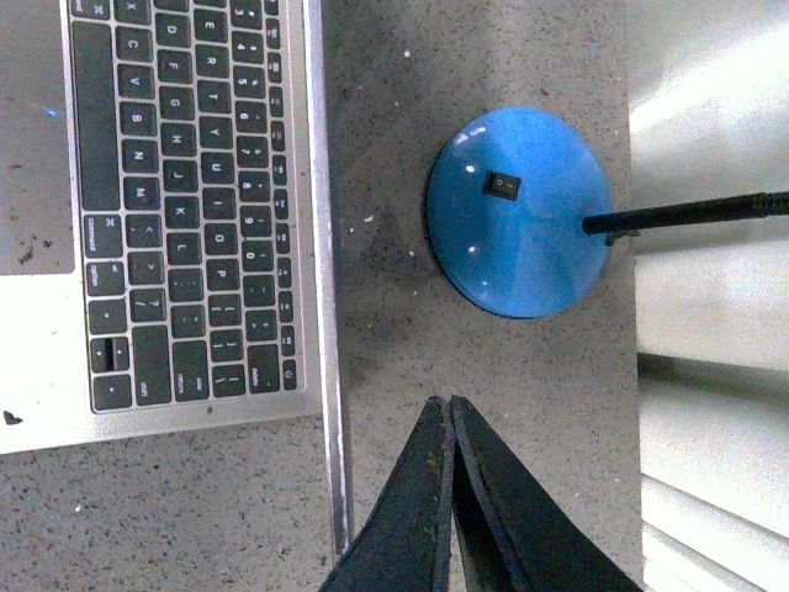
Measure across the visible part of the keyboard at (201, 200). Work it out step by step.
True size ≈ 10.4 cm
Edges: (80, 207), (291, 196)
Apparent size = √((291 − 80)² + (207 − 196)²) = 211 px
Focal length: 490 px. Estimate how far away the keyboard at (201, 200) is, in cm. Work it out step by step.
Depth = focal length × true size / apparent size = 490 × 10.4 / 211 = 24.2 cm
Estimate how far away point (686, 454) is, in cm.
33.2
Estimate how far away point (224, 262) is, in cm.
26.2
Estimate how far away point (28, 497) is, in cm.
23.9
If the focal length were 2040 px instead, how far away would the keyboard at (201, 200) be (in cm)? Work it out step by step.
Depth = focal length × true size / apparent size = 2040 × 10.4 / 211 = 100.5 cm
